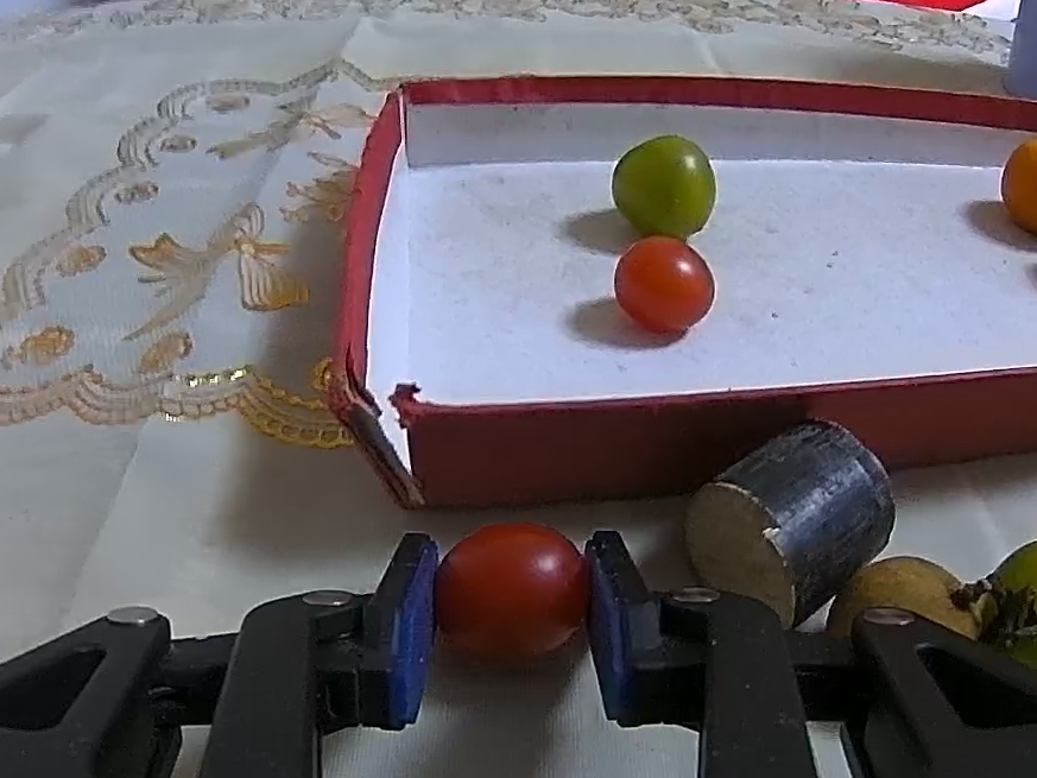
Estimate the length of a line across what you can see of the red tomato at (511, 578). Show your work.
True span ≈ 2.2 cm
Endpoints: (511, 523), (511, 661)
Span in the image = 661 − 523 = 138 px
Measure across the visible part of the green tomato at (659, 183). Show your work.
True span ≈ 3.4 cm
Endpoints: (612, 179), (716, 190)
Span in the image = √((716 − 612)² + (190 − 179)²) = 105 px
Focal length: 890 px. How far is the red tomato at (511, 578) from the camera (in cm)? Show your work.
Depth = focal length × true span ÷ span in the image = 890 × 2.2 ÷ 138 = 14.2 cm
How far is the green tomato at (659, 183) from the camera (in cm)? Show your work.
Depth = focal length × true span ÷ span in the image = 890 × 3.4 ÷ 105 = 28.8 cm
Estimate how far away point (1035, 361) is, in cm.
23.9
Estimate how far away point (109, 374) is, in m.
0.230
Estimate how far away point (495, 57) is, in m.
0.467
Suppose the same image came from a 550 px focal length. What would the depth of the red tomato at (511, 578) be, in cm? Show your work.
Depth = focal length × true span ÷ span in the image = 550 × 2.2 ÷ 138 = 8.8 cm
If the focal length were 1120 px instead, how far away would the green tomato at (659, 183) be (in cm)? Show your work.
Depth = focal length × true span ÷ span in the image = 1120 × 3.4 ÷ 105 = 36.3 cm
